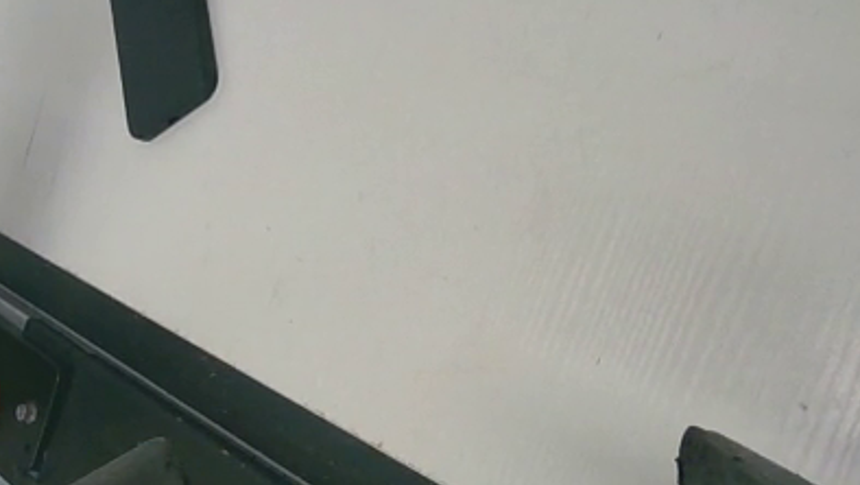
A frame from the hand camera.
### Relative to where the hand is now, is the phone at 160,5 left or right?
left

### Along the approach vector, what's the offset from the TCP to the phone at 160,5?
377 mm

